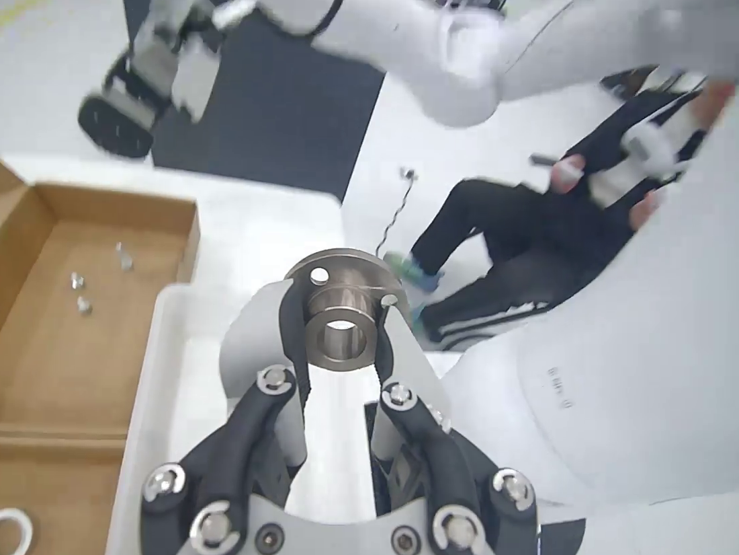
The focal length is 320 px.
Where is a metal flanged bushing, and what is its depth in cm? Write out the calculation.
Pixel: (343, 285)
Endpoints: (336, 248), (366, 365)
Size in the image = √((366 - 336)² + (365 - 248)²) = 121 px
Physical size ≈ 5.0 cm
Distance = focal length × physical size / size in the image = 320 × 5.0 / 121 = 13.2 cm
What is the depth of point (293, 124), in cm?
108.3
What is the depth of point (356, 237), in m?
1.650
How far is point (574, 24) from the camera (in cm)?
29.0
